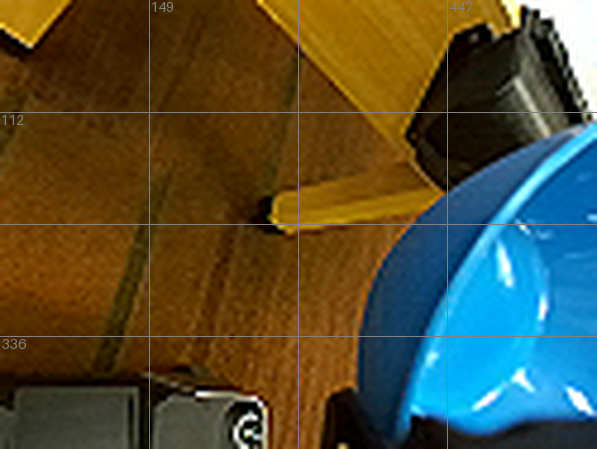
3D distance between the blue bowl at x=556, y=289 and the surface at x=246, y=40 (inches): 47.2
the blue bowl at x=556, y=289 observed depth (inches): 7.3
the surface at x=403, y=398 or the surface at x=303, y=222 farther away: surface at x=303, y=222
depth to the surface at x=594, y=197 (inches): 6.4
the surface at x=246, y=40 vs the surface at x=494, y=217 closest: surface at x=494, y=217
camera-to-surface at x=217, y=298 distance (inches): 41.8
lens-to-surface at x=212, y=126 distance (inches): 43.4
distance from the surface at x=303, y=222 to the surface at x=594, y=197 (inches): 36.6
